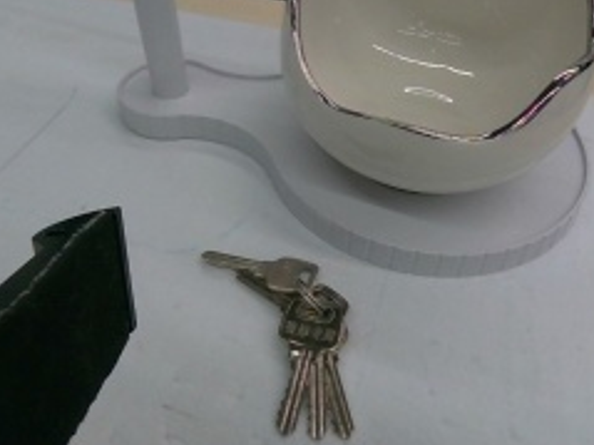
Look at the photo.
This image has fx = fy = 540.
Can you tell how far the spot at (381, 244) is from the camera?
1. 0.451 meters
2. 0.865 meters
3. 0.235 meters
3. 0.235 meters
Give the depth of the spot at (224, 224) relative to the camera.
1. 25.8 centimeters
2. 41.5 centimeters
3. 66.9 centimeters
1. 25.8 centimeters
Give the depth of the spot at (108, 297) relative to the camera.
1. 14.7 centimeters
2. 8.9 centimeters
2. 8.9 centimeters
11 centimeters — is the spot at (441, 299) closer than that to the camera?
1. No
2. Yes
1. No
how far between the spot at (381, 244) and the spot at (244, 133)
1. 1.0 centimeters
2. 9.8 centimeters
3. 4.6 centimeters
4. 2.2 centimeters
2. 9.8 centimeters
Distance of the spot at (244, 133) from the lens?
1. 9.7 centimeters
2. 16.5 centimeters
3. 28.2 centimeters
3. 28.2 centimeters
